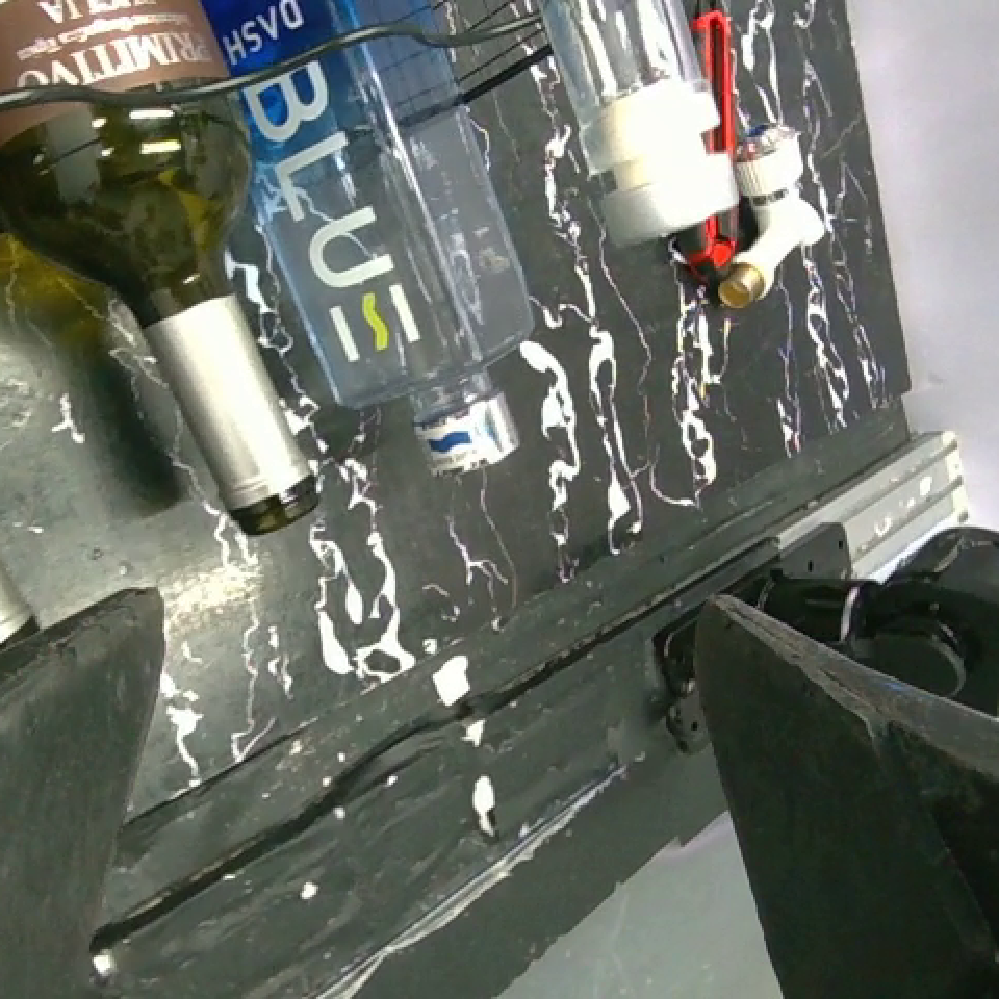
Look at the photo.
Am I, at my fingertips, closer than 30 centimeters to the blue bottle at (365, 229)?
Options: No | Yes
Yes

